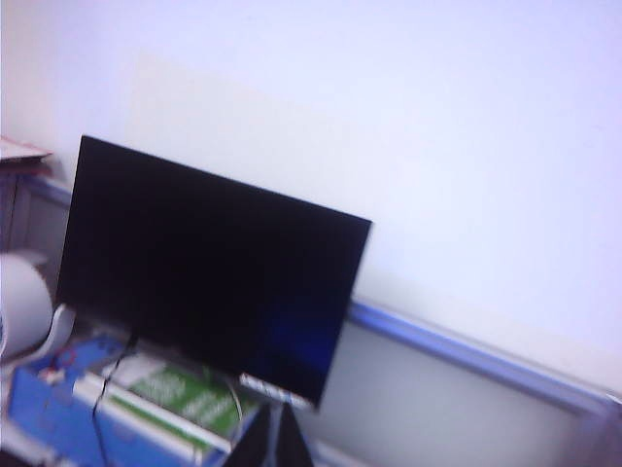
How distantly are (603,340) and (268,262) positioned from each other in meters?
0.504

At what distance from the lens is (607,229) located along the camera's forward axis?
24.43 inches

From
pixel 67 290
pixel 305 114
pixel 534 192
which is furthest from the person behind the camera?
pixel 67 290

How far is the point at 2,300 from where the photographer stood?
80.3 cm

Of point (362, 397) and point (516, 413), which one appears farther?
point (362, 397)

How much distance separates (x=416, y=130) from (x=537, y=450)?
0.529 meters

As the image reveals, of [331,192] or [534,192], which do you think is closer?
[534,192]

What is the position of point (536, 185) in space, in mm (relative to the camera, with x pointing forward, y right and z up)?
(642, 319, 68)

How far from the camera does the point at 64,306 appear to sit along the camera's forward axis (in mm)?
839

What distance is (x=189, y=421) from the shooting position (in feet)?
2.342

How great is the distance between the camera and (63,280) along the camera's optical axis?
2.714 feet

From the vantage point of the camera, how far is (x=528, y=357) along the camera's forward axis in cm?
67.5

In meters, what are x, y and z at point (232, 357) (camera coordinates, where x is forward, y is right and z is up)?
(0.734, -0.139, -0.208)

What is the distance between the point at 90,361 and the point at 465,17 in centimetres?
86.0

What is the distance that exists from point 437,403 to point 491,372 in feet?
0.370

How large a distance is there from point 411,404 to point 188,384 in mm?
400

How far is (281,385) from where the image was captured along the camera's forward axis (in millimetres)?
711

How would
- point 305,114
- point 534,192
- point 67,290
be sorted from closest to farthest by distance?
point 534,192 < point 305,114 < point 67,290

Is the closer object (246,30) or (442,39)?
(442,39)

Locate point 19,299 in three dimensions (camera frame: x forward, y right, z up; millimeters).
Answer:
(830, -555, -125)

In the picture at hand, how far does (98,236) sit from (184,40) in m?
0.384

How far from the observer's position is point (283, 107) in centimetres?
75.3

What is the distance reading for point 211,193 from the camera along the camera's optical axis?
0.715 meters
